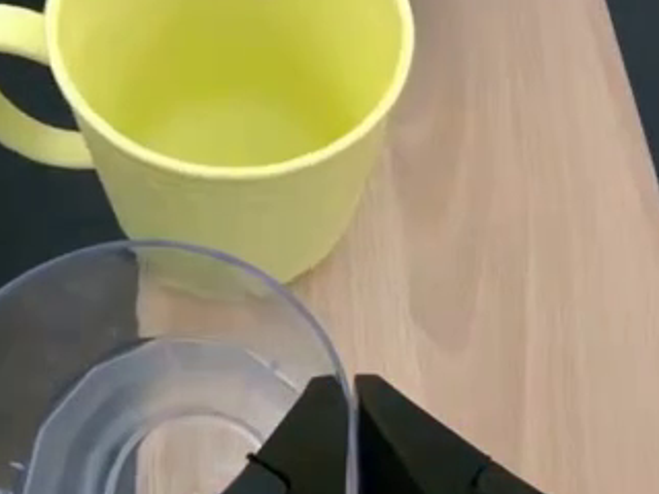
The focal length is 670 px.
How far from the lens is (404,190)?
0.846 ft

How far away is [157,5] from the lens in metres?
0.193

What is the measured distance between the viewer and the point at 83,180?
0.286m

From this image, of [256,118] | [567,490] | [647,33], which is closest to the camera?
[567,490]

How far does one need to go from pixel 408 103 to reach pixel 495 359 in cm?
10.8

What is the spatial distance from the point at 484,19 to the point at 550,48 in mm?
30

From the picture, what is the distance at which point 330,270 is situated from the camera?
240 mm

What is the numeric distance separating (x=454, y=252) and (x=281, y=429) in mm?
178

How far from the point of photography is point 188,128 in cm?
23.9

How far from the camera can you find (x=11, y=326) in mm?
117

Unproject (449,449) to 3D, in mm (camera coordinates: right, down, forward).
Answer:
(13, 23, 75)

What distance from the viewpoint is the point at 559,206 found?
0.864ft

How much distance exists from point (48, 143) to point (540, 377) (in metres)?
0.184

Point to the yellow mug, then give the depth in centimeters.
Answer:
(215,81), 23.1 centimeters

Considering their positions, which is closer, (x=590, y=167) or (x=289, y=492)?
(x=289, y=492)

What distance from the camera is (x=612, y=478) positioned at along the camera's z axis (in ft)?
0.724

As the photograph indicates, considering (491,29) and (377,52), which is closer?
(377,52)

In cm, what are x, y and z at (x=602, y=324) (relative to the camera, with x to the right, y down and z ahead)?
(9.7, 2.8, 24.4)
